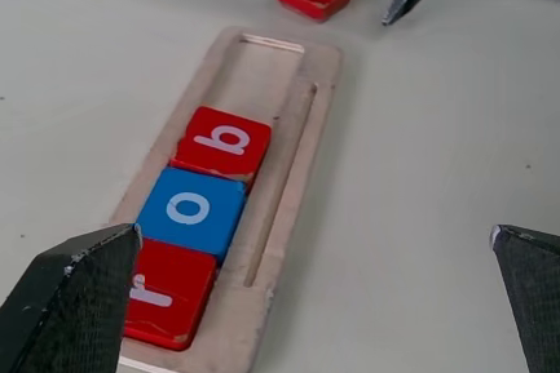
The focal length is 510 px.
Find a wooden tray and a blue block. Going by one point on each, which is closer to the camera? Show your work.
Wooden tray: pixel (259, 76), depth ≈ 22.7 cm
Blue block: pixel (193, 209), depth ≈ 16.9 cm
Comparison: 16.9 < 22.7
Closer to the camera: blue block
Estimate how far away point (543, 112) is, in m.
0.23
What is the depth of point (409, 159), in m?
0.20
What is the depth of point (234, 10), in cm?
26.4
